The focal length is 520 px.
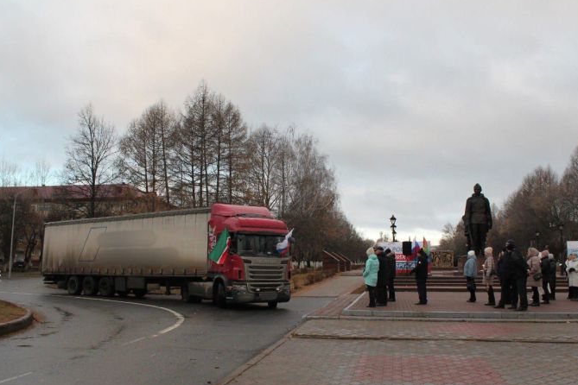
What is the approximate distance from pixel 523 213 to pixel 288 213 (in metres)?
45.7

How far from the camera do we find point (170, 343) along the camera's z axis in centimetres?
1048

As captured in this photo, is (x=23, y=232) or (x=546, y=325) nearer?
(x=546, y=325)

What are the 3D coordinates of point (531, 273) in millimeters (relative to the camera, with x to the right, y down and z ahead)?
(7002, 2331, 14870)

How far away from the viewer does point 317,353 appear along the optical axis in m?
8.90

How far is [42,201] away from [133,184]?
2985 centimetres

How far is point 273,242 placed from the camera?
19.0 metres

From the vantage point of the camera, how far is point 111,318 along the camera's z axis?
15.6 metres

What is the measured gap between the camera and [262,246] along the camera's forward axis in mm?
18650

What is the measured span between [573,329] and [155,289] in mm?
17319

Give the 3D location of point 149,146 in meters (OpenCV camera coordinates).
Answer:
(-12.91, -4.29, 48.28)

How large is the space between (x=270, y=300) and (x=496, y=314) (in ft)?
26.2

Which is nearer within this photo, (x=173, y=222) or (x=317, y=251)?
(x=173, y=222)

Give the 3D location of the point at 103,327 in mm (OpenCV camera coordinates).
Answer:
(-4736, 3448, 13234)

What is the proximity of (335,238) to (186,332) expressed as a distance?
174 feet

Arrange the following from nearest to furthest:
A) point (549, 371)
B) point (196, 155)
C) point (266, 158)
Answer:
point (549, 371) → point (196, 155) → point (266, 158)

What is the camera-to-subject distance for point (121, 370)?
25.5 feet

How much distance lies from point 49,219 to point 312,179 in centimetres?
3001

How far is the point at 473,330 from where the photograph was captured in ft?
37.1

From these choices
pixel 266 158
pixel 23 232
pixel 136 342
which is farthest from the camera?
pixel 23 232

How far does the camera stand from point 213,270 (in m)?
19.0

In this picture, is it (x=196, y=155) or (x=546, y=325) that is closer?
(x=546, y=325)

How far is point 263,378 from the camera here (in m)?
7.04
